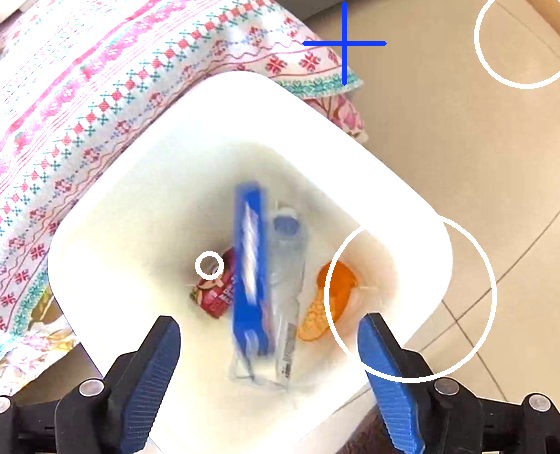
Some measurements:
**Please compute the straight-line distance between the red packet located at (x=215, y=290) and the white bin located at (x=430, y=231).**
Just about 10.6 in.

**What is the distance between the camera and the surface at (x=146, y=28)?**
7.6 in or so.

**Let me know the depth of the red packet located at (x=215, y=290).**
Close to 14.9 in.

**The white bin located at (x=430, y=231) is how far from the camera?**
The depth is 7.1 in.

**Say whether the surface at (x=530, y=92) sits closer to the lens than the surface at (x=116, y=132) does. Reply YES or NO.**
NO.

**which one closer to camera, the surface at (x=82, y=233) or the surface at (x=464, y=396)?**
The nearer one is the surface at (x=464, y=396).

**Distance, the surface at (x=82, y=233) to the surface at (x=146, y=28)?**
Around 6.5 in.

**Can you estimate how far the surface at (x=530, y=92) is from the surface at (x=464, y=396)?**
About 26.3 in apart.

